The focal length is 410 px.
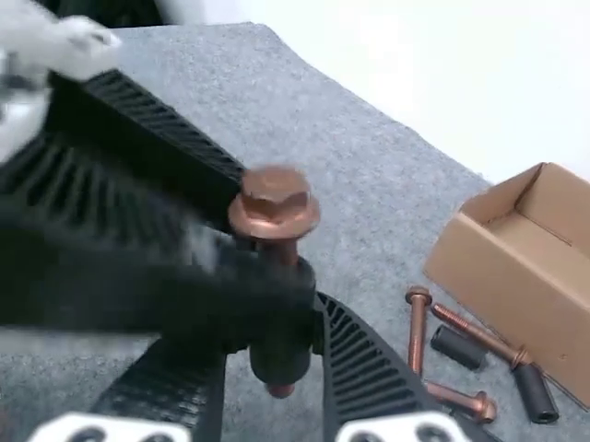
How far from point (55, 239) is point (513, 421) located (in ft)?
0.999

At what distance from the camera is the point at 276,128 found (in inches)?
19.19

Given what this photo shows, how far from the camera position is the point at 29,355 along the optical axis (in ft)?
0.782

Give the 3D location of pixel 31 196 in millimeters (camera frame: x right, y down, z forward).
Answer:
(-41, -4, 63)

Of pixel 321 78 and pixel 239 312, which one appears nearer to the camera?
pixel 239 312

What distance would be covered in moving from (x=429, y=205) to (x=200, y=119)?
0.268 m

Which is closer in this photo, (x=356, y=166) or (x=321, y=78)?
(x=356, y=166)

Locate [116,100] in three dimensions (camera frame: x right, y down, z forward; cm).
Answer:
(-4.3, -2.7, 9.5)

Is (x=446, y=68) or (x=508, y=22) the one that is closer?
(x=508, y=22)

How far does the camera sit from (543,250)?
0.418m

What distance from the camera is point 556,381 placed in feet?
0.965

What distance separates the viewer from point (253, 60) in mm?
623

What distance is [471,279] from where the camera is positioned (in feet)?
1.060

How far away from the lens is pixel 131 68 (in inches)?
20.60

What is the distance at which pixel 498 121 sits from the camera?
0.492 meters

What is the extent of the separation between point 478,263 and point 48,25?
0.991ft

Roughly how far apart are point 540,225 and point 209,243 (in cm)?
44.9
